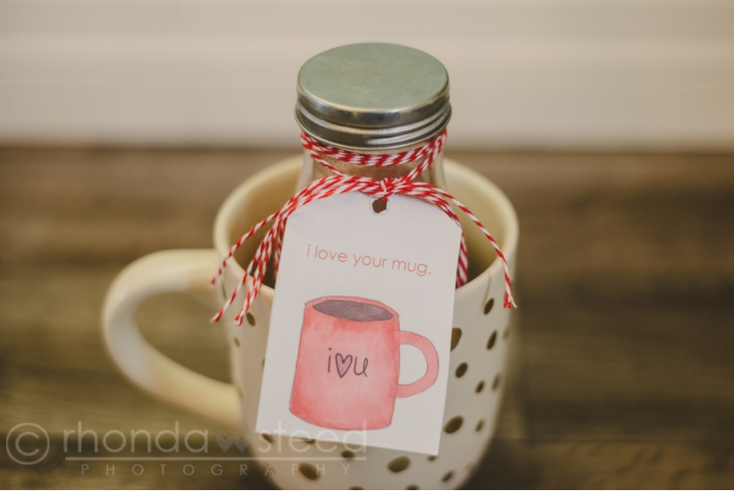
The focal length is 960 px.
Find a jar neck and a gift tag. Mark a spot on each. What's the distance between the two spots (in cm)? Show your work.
Jar neck: at (373, 172), depth ≈ 28.3 cm
Gift tag: at (362, 324), depth ≈ 27.4 cm
Gap across the image ≈ 4.4 cm
Depth gap = 28.3 − 27.4 = 0.9 cm
Total distance = √(gap across the image² + depth gap²) = √(4.4² + 0.9²) = 4.5 cm
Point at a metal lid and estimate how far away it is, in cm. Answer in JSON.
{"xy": [372, 96], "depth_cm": 26.8}
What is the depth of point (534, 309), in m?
0.41
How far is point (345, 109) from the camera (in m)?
0.27
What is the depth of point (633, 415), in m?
0.37
